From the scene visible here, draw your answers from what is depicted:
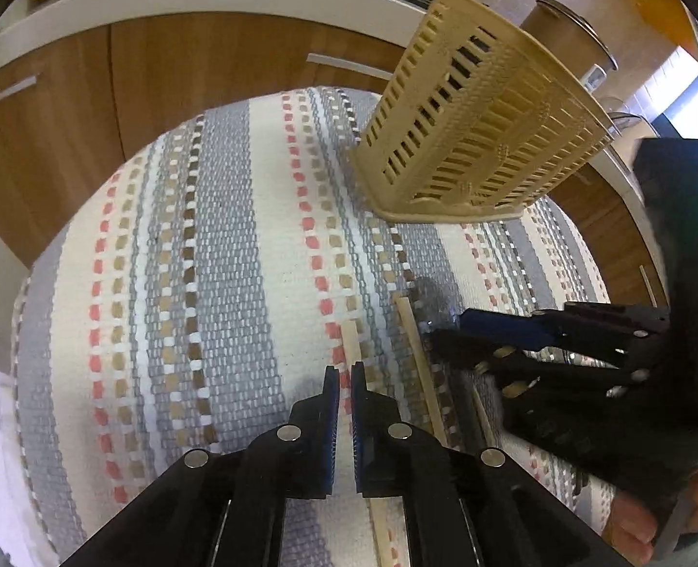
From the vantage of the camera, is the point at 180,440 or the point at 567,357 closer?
the point at 180,440

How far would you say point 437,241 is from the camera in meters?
0.207

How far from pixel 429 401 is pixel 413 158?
13.7cm

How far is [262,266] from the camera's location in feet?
0.507

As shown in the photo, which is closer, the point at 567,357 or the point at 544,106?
the point at 544,106

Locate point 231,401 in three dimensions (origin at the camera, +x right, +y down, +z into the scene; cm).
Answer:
(-5.4, 5.3, 12.2)

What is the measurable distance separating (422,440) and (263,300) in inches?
4.08

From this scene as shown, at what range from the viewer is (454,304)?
189mm

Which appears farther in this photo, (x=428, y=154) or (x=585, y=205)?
(x=585, y=205)

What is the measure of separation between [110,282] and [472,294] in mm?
226

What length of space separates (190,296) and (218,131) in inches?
5.04

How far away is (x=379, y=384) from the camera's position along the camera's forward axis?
0.150 meters

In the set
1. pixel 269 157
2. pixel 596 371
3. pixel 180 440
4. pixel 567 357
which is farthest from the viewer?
pixel 567 357

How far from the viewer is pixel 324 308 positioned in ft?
0.515

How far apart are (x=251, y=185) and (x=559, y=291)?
0.953 feet

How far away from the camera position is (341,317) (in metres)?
0.158

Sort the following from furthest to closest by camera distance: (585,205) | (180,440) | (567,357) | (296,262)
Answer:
(585,205), (567,357), (296,262), (180,440)

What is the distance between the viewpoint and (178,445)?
0.341 feet

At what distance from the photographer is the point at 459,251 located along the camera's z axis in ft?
0.693

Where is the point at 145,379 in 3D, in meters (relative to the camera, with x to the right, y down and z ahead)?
(-0.095, 0.043, 0.110)

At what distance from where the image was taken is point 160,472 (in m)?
0.094

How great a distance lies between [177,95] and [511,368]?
403 millimetres

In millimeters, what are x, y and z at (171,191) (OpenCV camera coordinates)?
(-108, -58, 153)
